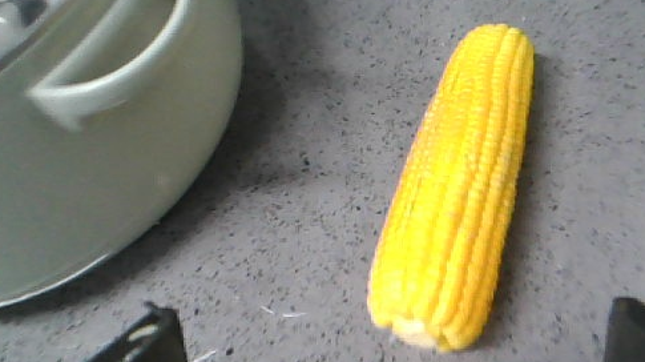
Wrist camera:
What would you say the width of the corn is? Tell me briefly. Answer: Somewhere near 1.9 in.
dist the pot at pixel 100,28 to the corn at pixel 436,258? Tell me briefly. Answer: Around 5.9 in, point to point.
